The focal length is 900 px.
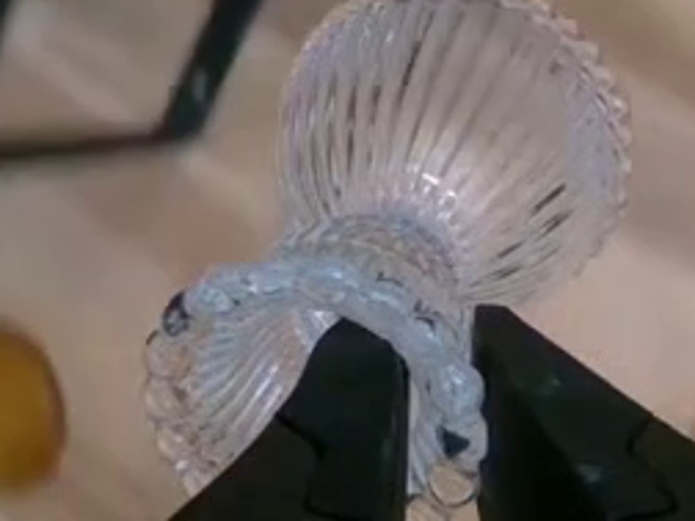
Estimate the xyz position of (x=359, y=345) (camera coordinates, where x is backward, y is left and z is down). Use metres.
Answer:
(-0.092, -0.001, 0.009)

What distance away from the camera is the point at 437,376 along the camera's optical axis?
92mm

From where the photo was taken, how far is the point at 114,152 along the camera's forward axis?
31.5 centimetres

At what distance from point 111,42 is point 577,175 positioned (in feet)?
0.69

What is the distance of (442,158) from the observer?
0.14 meters

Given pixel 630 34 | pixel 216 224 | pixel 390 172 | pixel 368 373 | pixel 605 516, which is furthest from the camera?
pixel 216 224

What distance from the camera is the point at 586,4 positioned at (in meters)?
0.26

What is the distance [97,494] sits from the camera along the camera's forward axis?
0.34 metres

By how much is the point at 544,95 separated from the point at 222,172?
6.98 inches

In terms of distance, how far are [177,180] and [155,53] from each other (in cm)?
4.5

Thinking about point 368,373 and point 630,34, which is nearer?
point 368,373

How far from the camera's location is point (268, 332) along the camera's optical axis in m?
0.11

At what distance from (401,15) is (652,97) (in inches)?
5.45

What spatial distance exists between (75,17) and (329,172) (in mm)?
206

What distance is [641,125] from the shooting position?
26.3 centimetres

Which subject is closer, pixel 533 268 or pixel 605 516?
pixel 605 516

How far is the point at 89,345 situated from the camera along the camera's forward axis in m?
0.34

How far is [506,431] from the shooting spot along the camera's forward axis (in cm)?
8.1

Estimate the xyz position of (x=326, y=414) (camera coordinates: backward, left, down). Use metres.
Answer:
(-0.076, 0.002, 0.013)

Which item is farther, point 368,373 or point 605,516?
point 368,373

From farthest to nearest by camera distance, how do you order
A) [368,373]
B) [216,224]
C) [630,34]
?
[216,224] → [630,34] → [368,373]

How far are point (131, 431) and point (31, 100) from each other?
127 millimetres

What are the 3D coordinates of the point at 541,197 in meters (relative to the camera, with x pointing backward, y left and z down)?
(-0.148, -0.033, -0.011)
